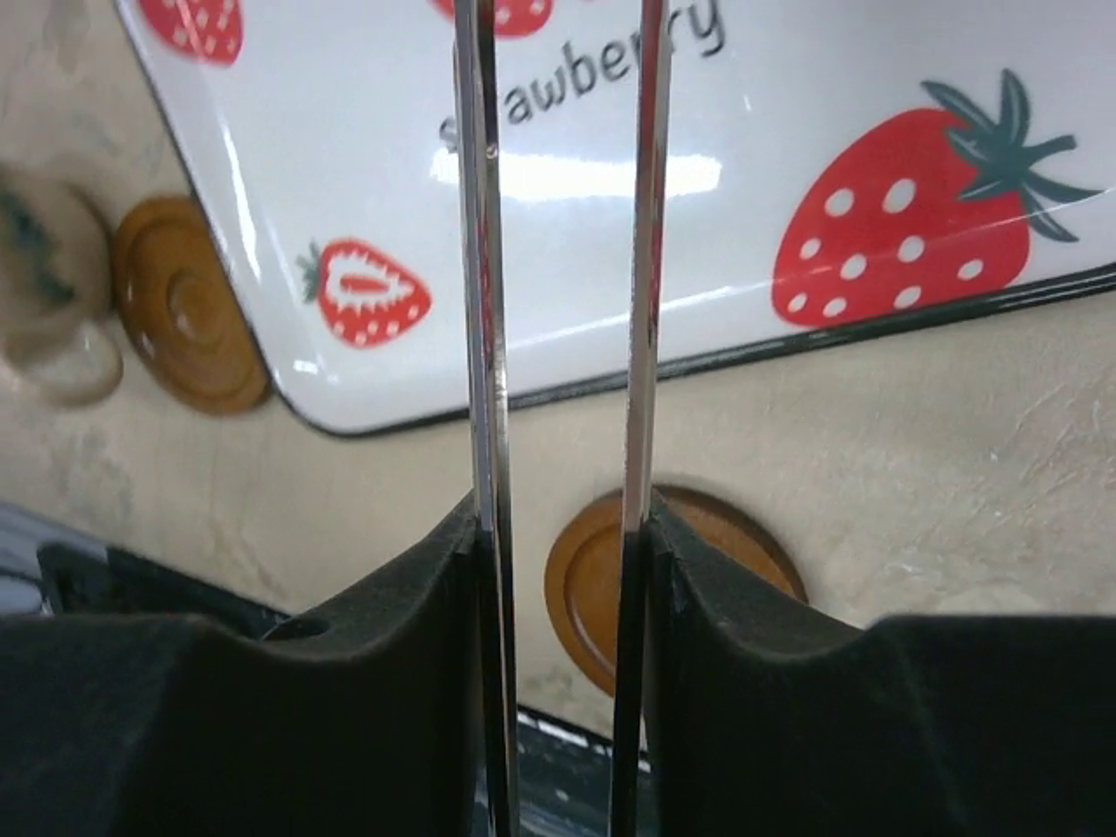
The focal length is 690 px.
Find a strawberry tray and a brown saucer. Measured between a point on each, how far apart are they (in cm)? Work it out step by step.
Strawberry tray: at (897, 164), depth ≈ 19.8 cm
Brown saucer: at (176, 304), depth ≈ 34.2 cm
Gap in the image plane ≈ 29.4 cm
Depth gap = 34.2 − 19.8 = 14.4 cm
Total distance = √(gap in the image plane² + depth gap²) = √(29.4² + 14.4²) = 32.7 cm
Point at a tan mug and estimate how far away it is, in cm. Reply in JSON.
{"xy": [60, 358], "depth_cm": 32.3}
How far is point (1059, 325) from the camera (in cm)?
19.7
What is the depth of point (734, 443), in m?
0.252
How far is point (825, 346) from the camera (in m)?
0.212
